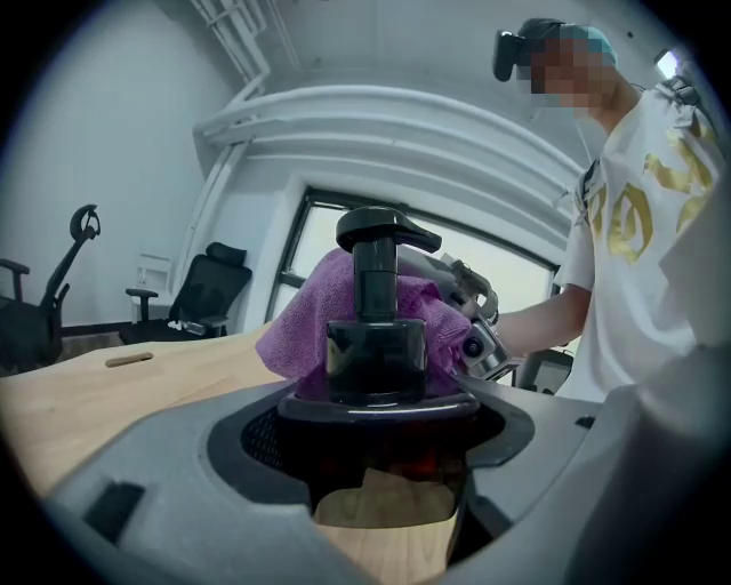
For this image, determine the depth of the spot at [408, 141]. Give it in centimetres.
86.5 cm
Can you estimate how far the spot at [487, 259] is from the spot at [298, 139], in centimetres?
186.1 cm
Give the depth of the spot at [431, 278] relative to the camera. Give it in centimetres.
12.3 cm
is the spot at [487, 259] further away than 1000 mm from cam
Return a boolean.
true
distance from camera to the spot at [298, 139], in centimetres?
105.5 cm
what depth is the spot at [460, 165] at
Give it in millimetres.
947 mm
